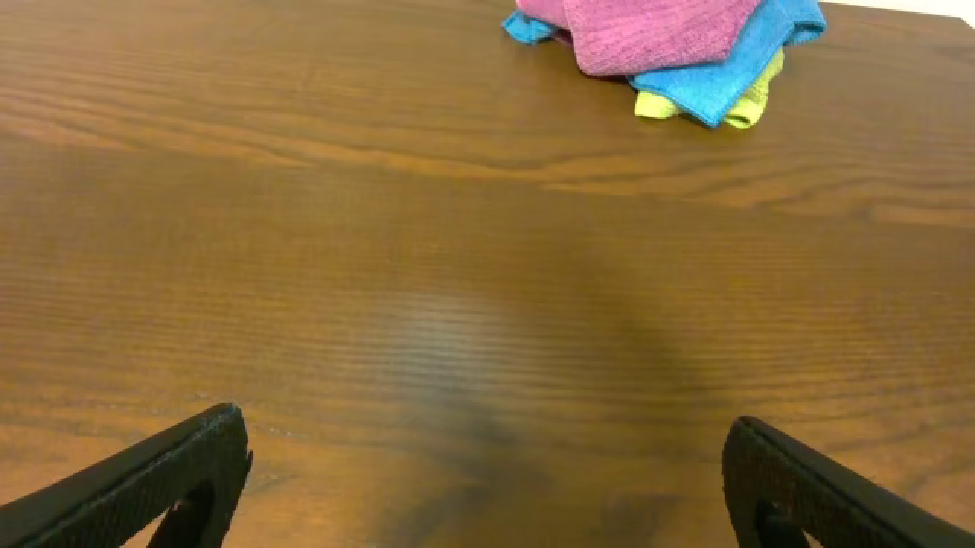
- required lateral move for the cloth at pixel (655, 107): Right.
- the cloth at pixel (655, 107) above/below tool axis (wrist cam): 0.031 m up.
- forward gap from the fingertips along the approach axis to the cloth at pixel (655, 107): 0.308 m.
